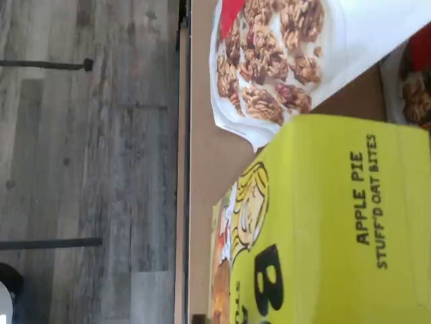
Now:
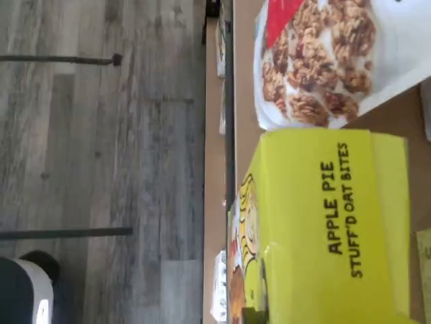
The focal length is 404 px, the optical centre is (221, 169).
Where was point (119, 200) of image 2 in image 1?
[88, 209]
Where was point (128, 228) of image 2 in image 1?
[97, 239]
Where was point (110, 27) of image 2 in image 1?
[82, 31]
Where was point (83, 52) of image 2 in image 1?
[54, 57]
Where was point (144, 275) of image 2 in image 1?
[113, 288]
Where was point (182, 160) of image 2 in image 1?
[155, 168]
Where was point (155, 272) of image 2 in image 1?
[125, 284]
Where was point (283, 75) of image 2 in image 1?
[235, 67]
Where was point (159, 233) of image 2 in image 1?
[130, 244]
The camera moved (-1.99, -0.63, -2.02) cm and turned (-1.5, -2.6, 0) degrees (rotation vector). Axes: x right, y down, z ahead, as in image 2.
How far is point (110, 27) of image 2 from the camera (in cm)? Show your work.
Match in image 1: (82, 31)
Lens distortion: small
Corrected for the turn = (82, 31) rotated by (1.5, 2.6, 0) degrees = (101, 21)
Disparity in x = 101 − 110 = -9 px, too small to triangulate
Depth ≈ 115.2 cm
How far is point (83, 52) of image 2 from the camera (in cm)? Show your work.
Match in image 1: (54, 57)
Lens distortion: small
Corrected for the turn = (54, 57) rotated by (1.5, 2.6, 0) degrees = (74, 48)
Disparity in x = 74 − 83 = -9 px, too small to triangulate
Depth ≈ 112.3 cm
